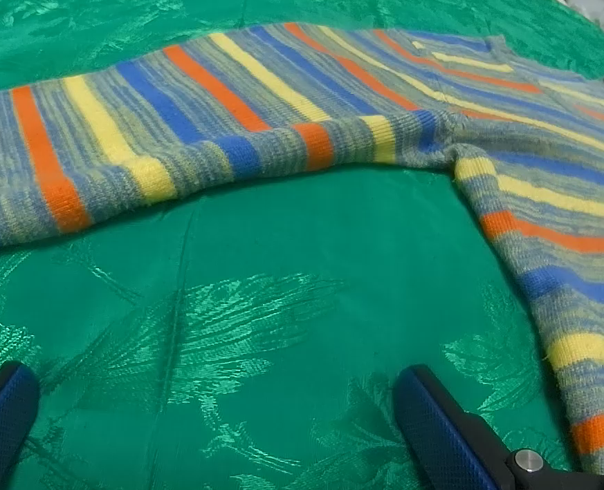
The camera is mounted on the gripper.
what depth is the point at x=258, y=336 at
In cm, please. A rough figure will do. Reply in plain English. The point at x=258, y=336 has a depth from the camera of 11 cm.
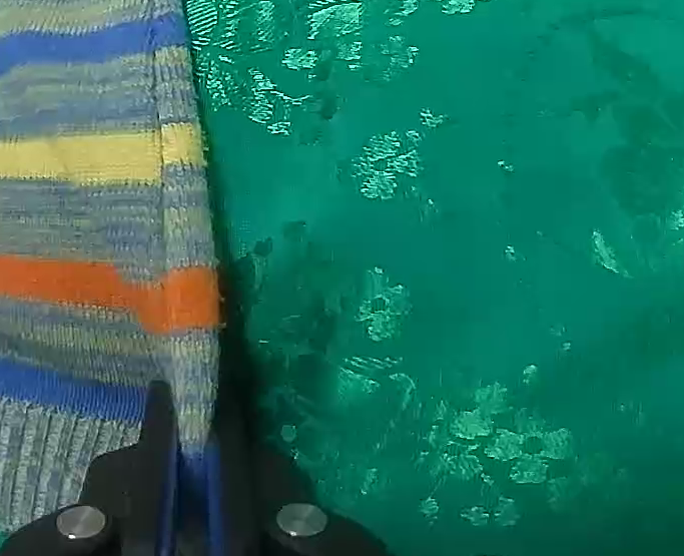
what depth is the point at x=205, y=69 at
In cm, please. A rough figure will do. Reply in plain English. The point at x=205, y=69 has a depth from the camera of 13 cm.
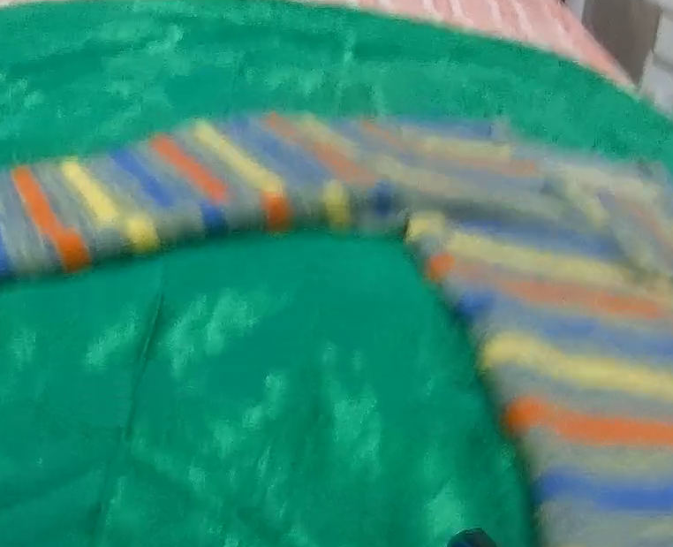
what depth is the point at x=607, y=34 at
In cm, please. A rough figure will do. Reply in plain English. The point at x=607, y=34 has a depth from the camera of 164 cm.
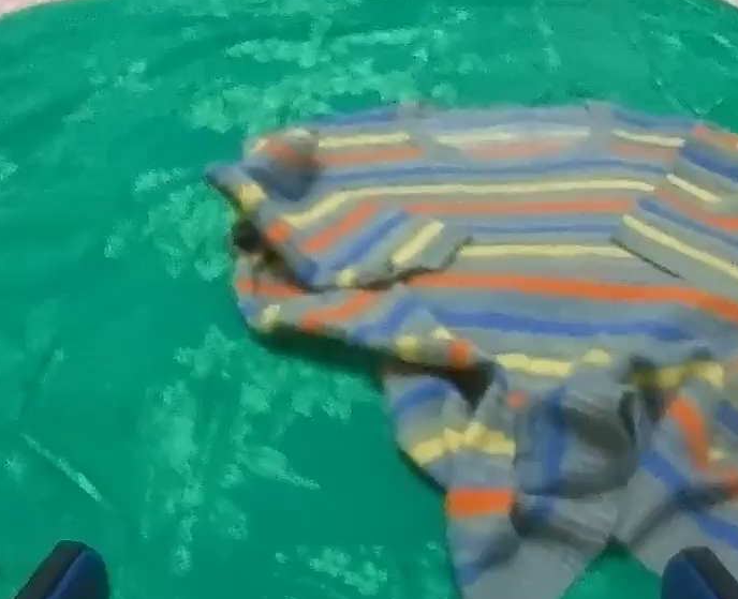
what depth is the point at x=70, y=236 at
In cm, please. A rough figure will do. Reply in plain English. The point at x=70, y=236 has a depth from the camera of 48 cm.
